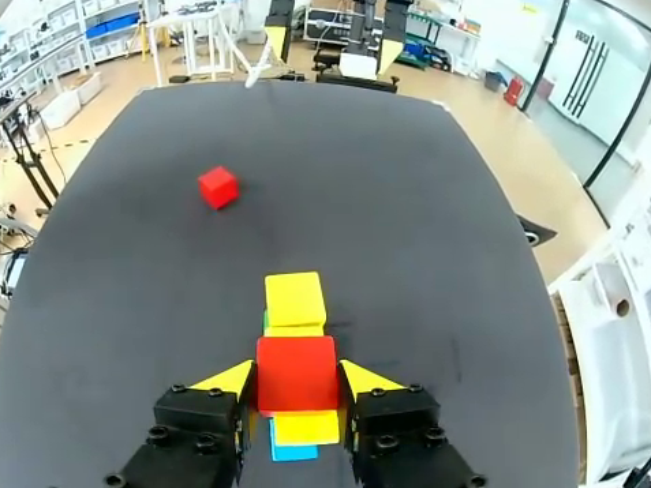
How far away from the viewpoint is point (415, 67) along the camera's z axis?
10.529 feet

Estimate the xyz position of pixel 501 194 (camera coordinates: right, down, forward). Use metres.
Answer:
(0.285, -0.083, 0.399)

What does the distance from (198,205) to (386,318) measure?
22.9 centimetres

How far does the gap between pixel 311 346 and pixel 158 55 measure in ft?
14.009

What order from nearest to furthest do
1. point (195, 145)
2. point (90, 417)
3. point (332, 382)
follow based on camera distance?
point (332, 382) → point (90, 417) → point (195, 145)

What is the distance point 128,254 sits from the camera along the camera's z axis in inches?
9.70

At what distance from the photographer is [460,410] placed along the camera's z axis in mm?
203

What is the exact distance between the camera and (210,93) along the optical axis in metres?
0.463

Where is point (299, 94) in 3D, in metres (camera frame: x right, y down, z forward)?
(-0.044, -0.278, 0.482)

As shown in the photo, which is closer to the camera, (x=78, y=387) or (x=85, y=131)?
(x=78, y=387)

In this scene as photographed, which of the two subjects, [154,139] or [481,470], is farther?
[154,139]

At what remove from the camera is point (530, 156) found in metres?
2.312

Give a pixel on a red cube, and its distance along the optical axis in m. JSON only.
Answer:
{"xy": [295, 372], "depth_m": 0.110}

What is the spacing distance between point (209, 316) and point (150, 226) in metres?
0.129

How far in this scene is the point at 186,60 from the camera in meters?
2.539

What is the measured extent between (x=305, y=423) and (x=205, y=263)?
186 millimetres

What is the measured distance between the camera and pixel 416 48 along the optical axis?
3148 millimetres

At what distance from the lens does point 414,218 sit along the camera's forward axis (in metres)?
0.328
